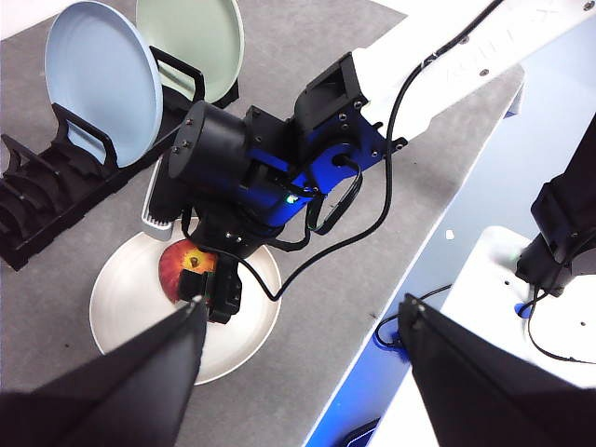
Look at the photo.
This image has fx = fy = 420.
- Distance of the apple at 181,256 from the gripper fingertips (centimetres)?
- 32.9 centimetres in a straight line.
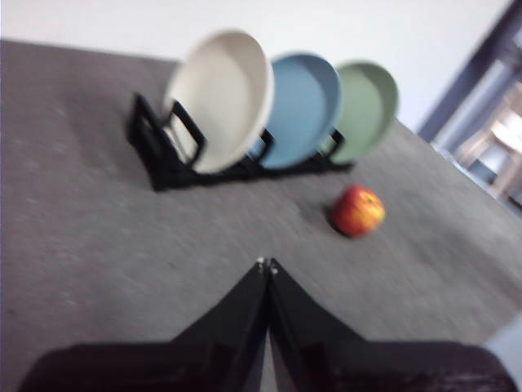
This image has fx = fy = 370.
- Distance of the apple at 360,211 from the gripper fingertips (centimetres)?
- 42.2 centimetres in a straight line.
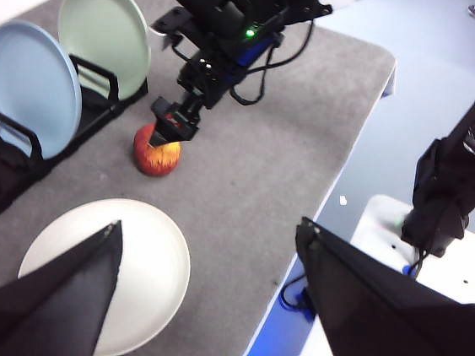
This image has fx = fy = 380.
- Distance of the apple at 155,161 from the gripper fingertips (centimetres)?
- 42.8 centimetres in a straight line.
